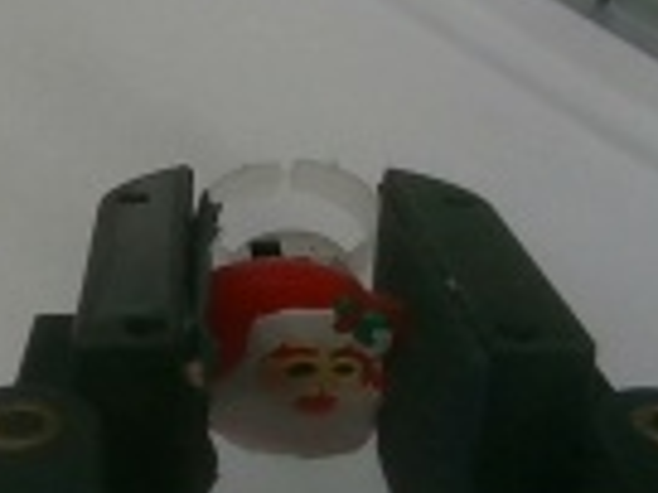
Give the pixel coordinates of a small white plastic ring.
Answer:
(297, 340)

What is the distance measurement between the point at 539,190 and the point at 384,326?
0.428 ft

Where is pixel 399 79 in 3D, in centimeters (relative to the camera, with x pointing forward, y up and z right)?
(21.9, 3.4, 1.4)

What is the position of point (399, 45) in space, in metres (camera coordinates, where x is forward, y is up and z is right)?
(0.223, 0.042, 0.014)

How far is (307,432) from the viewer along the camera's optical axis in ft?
0.297

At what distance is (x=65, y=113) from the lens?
0.206 meters

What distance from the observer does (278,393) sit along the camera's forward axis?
8.8cm

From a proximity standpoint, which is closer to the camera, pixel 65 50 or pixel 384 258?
pixel 384 258

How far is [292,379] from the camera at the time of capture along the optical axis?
88mm

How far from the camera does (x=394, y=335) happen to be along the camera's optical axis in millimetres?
91

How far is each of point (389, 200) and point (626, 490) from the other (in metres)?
0.038

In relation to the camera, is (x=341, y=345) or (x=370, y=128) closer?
(x=341, y=345)

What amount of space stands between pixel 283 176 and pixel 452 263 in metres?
0.019

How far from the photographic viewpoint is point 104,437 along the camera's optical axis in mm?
70

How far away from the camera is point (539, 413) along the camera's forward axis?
76 millimetres

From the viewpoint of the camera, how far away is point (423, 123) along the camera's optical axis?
0.216 meters

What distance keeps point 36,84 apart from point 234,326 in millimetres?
139
